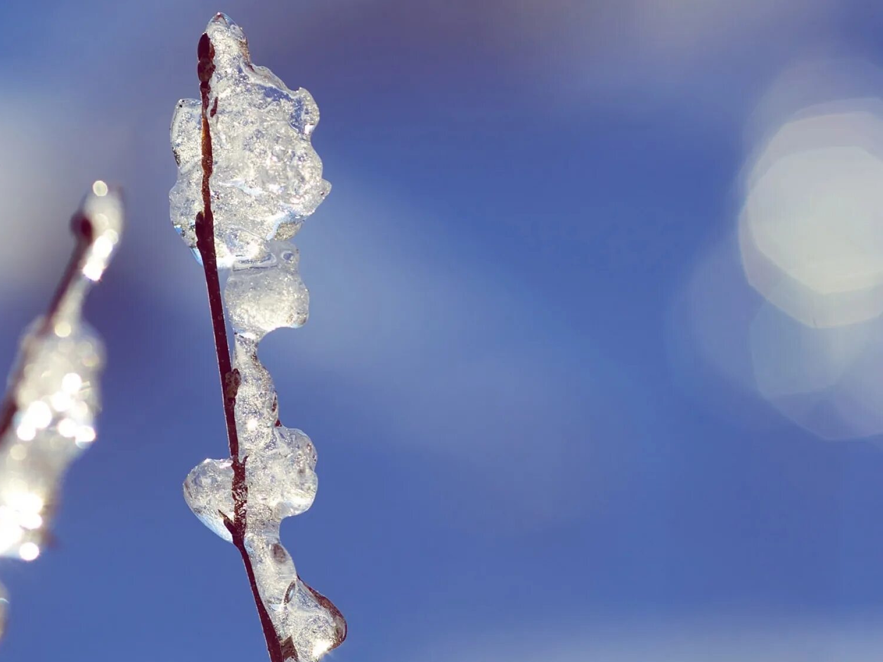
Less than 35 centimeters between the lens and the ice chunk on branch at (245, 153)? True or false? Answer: True
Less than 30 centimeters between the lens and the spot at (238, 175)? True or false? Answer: True
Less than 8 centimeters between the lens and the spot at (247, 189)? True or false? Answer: False
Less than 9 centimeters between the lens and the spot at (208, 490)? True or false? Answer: False
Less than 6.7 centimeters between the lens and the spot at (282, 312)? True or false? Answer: False
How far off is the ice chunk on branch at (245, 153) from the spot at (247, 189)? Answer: It comes to 4 millimeters.
